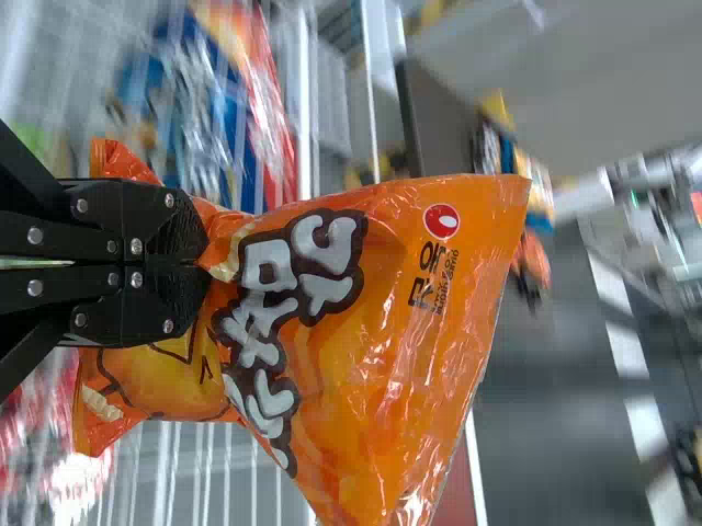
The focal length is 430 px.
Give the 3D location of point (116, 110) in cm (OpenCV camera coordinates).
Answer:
(-26.3, -16.6, 47.1)

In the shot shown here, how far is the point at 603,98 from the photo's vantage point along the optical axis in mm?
1488

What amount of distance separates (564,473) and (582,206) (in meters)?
2.105

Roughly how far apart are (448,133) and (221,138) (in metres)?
0.932

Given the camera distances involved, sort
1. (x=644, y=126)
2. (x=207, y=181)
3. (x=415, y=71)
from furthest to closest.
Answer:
(x=644, y=126)
(x=415, y=71)
(x=207, y=181)

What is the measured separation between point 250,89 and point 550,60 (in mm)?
1333

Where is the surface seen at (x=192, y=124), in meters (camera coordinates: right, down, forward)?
(-0.165, -0.138, 0.434)

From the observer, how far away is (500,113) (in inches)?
60.47

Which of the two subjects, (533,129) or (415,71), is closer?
(415,71)

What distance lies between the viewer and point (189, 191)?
42.1 centimetres

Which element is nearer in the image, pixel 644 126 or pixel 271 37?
pixel 271 37

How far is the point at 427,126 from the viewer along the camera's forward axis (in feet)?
3.807

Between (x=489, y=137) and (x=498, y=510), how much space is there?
2111 millimetres

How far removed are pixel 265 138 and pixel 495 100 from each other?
133.0 centimetres

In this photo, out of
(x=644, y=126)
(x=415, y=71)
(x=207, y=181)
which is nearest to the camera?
(x=207, y=181)

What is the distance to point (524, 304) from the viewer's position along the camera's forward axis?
1327mm

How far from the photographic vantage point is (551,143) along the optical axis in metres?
1.729

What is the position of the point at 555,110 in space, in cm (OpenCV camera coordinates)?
(71.7, -54.2, 154.2)

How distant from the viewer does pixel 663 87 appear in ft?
4.749

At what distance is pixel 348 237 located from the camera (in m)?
0.167

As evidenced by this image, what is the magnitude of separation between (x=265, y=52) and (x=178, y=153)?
154 millimetres

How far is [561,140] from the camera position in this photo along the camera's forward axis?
1.715 meters

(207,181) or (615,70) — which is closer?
(207,181)
